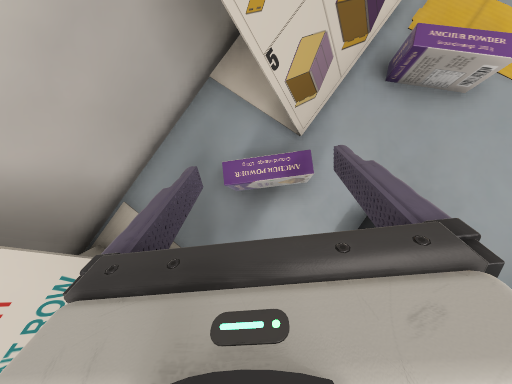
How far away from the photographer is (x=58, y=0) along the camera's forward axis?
0.579ft

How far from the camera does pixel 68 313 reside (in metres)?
0.064

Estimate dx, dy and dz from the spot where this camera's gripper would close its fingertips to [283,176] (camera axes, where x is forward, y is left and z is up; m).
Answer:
(0.062, -0.026, -0.004)

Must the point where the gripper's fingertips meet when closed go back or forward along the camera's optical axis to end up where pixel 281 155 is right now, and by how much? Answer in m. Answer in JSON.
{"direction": "forward", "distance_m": 0.065}

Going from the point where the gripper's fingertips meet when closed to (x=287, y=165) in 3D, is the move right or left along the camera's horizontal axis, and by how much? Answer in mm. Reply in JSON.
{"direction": "right", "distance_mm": 31}

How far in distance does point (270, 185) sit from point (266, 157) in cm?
6.2

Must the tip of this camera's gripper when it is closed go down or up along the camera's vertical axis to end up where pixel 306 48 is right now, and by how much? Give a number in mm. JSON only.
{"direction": "up", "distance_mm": 155}

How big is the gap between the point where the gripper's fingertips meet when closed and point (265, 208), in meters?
0.143

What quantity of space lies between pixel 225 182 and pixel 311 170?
0.360 ft

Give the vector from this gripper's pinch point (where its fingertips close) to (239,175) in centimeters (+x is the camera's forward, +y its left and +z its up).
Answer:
(6.9, 3.0, -0.2)

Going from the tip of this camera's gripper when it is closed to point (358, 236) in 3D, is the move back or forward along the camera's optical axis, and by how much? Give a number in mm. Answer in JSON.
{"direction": "back", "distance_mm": 133}

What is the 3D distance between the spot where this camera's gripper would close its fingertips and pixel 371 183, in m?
0.102

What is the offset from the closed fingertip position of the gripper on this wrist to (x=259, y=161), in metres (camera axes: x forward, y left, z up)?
(0.068, 0.004, 0.016)

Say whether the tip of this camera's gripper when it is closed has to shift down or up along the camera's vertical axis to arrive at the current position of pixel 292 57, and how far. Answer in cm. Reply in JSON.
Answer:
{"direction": "up", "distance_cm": 13.9}

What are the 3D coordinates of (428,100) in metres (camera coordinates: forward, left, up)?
(0.327, -0.264, 0.140)

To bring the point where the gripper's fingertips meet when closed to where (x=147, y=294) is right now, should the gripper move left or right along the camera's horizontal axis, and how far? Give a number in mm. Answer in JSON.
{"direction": "left", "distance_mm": 43}

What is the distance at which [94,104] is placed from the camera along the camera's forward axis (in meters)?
0.250

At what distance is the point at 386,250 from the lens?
0.217 feet

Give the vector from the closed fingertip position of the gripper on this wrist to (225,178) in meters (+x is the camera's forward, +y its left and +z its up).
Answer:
(0.071, 0.048, -0.006)
